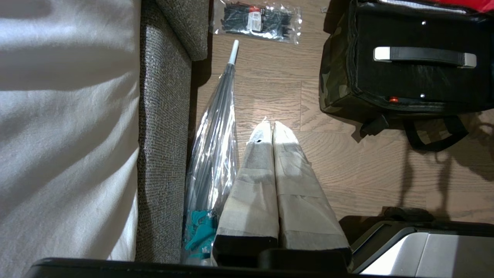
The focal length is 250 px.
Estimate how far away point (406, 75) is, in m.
0.496
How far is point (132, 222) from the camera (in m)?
0.283
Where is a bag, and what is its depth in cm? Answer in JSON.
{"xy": [407, 63], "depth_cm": 49.7}
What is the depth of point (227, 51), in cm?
66.0
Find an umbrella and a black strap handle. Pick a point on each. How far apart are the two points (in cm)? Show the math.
Umbrella: at (211, 173), depth ≈ 57.2 cm
Black strap handle: at (455, 126), depth ≈ 50.8 cm
Offset across the image ≈ 52.4 cm
Depth offset = 57.2 − 50.8 = 6.4 cm
Straight-line distance = √(offset across the image² + depth offset²) = √(52.4² + 6.4²) = 52.8 cm
